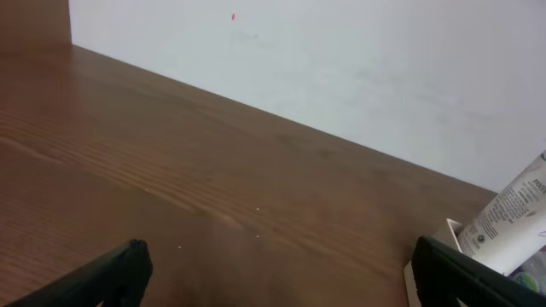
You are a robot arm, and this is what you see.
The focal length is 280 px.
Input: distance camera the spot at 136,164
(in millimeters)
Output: 365mm.
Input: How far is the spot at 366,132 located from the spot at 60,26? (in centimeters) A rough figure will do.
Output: 70cm.
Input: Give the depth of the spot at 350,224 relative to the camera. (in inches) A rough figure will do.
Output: 15in.
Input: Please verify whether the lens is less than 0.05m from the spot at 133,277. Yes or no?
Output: No.
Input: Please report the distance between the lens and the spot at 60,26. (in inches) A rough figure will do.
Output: 23in.
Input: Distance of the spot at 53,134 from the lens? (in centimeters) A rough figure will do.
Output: 37cm.
